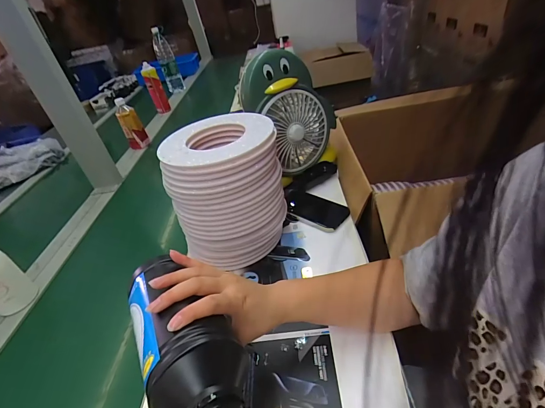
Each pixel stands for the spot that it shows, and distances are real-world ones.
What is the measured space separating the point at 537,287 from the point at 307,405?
0.912ft

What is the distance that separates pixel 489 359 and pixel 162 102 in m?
1.513

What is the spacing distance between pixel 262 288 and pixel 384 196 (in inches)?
12.40

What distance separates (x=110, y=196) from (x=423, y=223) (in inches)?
32.58

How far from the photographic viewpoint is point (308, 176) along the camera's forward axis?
0.766m

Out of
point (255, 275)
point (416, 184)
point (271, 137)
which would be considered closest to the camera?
point (271, 137)

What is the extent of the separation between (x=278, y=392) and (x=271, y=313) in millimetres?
120

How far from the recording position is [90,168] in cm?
92.9

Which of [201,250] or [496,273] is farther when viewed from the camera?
[201,250]

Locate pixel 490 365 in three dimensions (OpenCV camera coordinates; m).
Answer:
(0.195, 0.145, 0.280)

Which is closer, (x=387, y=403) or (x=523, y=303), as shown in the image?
(x=523, y=303)

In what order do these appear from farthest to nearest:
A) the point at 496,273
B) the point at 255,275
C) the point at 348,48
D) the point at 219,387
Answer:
the point at 348,48, the point at 255,275, the point at 496,273, the point at 219,387

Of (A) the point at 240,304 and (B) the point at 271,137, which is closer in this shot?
(A) the point at 240,304

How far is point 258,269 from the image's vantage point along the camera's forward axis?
0.565 m

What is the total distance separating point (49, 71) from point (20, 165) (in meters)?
0.521

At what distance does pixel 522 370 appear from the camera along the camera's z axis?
253 mm

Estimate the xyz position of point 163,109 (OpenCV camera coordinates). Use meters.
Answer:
(-0.518, -0.449, 1.486)

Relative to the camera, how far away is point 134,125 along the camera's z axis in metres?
1.126

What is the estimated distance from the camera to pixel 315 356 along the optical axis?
0.425 m

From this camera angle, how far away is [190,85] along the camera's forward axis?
190.2 centimetres

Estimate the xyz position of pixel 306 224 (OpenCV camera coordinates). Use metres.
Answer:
(0.069, 0.041, 0.637)

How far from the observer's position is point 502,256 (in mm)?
270

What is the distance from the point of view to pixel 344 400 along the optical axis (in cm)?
37.8
